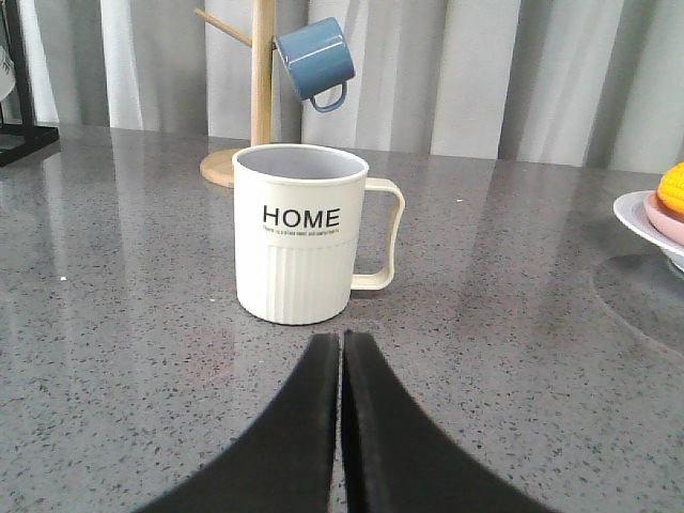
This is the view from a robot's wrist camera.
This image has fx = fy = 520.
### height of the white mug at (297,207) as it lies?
It's 0.097 m tall.

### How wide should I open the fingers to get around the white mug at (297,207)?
My estimate is 0.103 m.

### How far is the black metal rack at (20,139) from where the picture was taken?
The black metal rack at (20,139) sits about 0.636 m away.

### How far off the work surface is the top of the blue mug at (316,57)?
It reaches 0.157 m.

